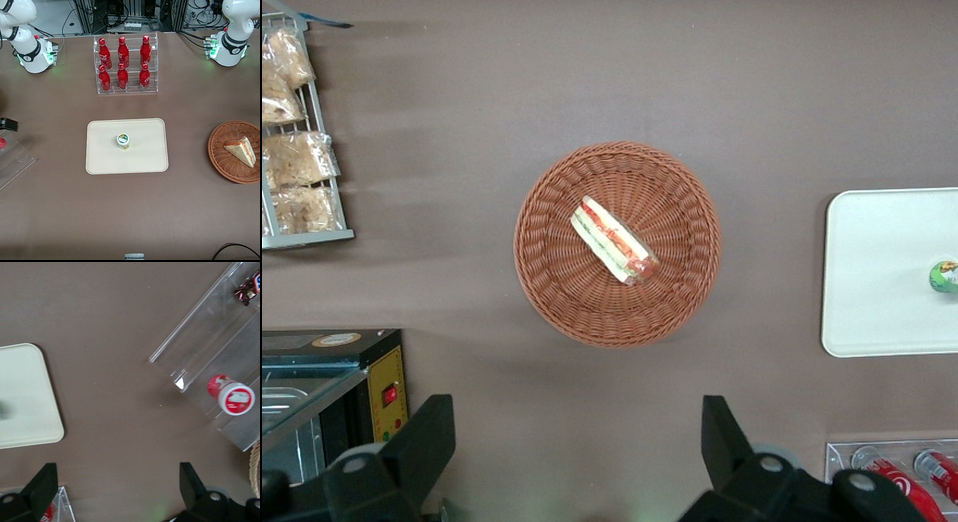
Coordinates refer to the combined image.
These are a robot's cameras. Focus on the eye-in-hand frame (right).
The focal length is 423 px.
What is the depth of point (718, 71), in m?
0.59
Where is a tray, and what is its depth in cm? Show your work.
Location: (877, 273)
Opposite edges: (889, 189), (889, 355)
Size in the image = 355 - 189 = 166 px
Real size ~ 25.5 cm
Distance = focal length * real size / size in the image = 423 * 25.5 / 166 = 65.0 cm
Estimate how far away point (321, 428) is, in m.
0.51
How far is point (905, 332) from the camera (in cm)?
65.0
